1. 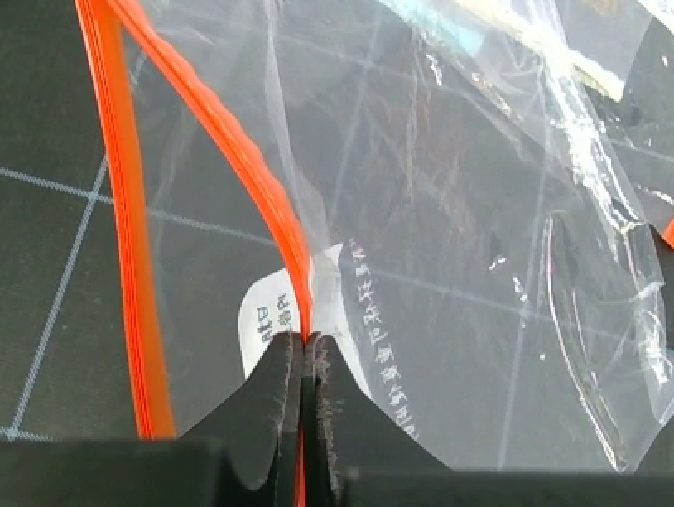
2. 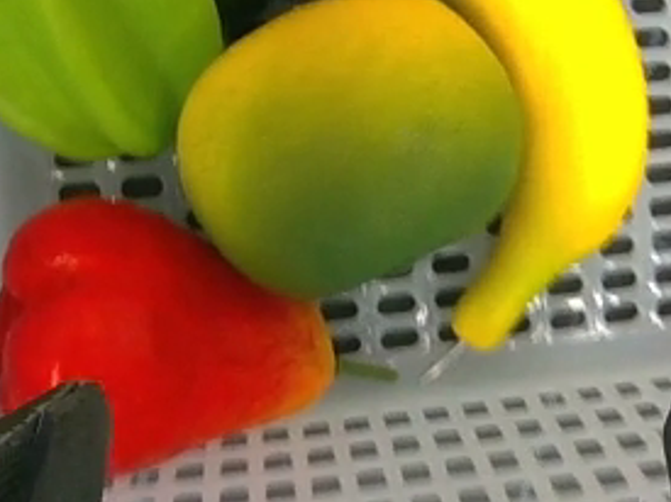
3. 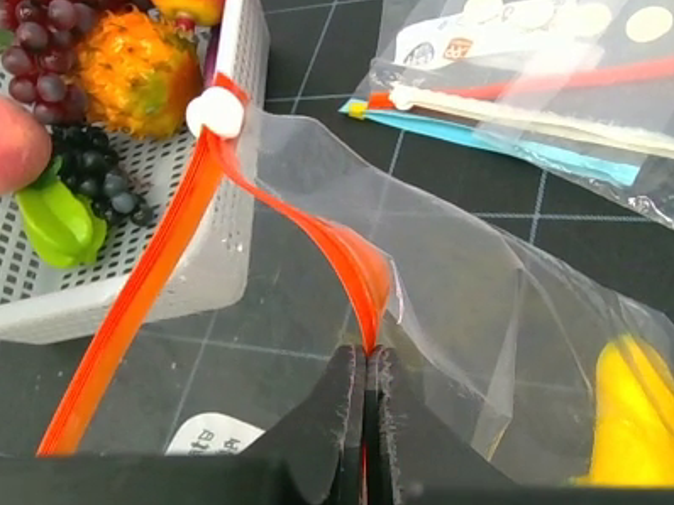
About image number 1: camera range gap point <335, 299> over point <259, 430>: 0.215 m
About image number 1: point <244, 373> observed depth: 0.287 m
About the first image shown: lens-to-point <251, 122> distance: 0.322 m
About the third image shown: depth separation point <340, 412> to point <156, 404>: 0.366 m
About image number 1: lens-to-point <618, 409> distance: 0.319 m
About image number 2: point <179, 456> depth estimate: 0.228 m
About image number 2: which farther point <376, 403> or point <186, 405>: point <376, 403>
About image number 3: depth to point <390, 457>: 0.083 m
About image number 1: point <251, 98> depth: 0.324 m
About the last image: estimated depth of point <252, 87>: 0.526 m
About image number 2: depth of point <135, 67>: 0.207 m
